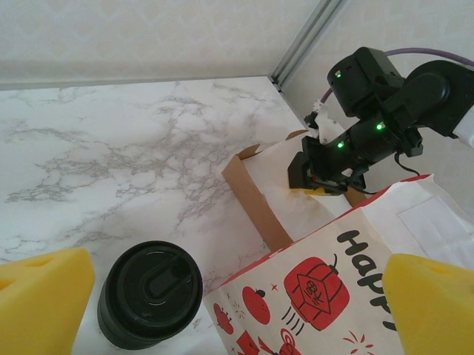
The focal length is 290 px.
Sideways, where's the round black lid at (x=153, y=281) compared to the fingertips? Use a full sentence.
The lateral move that lines the hand up with the round black lid at (x=153, y=281) is 76mm to the left.

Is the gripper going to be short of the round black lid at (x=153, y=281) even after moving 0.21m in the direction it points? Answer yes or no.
No

